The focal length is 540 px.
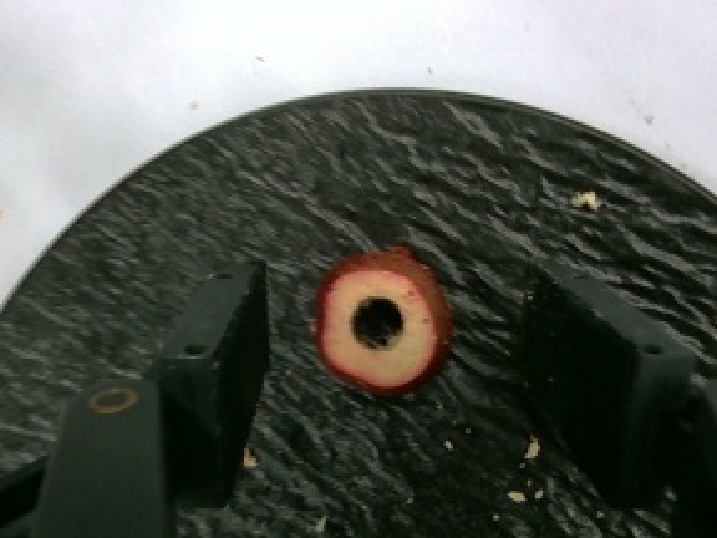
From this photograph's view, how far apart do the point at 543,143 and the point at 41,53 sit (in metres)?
0.157

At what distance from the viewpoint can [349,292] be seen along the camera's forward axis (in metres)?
0.111

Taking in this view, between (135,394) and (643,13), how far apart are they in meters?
0.153

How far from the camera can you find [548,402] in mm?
92

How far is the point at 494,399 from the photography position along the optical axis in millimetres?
123

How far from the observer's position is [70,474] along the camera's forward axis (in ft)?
0.177

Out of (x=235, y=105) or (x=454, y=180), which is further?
(x=235, y=105)

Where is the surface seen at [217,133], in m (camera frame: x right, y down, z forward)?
(-0.034, -0.033, 0.130)

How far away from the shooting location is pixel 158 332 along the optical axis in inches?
5.24

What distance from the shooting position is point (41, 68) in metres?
0.169

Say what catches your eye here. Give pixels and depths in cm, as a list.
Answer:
- cored red fruit slice [384, 322]: 11.3 cm
- black plate [195, 212]: 13.2 cm

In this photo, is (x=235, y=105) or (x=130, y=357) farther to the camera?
(x=235, y=105)

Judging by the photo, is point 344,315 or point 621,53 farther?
point 621,53

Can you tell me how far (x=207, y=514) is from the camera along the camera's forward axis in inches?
5.05

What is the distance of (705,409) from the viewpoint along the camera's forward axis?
64mm

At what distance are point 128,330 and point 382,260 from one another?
67mm

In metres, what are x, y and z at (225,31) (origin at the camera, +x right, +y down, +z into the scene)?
(-0.040, -0.072, 0.161)

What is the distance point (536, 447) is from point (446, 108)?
7.8 centimetres
